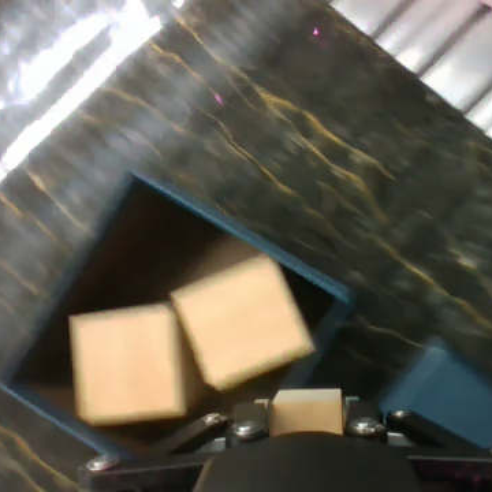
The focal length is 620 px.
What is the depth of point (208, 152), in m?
0.369
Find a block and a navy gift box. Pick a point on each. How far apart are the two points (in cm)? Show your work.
Block: pixel (241, 320), depth ≈ 30.3 cm
Navy gift box: pixel (159, 230), depth ≈ 36.2 cm
Gap across the image ≈ 7.2 cm
Depth gap = 36.2 - 30.3 = 5.9 cm
Distance = sqrt(gap across the image^2 + depth gap^2) = sqrt(7.2^2 + 5.9^2) = 9.3 cm
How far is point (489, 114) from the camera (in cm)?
37.4
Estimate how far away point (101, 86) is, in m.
0.371
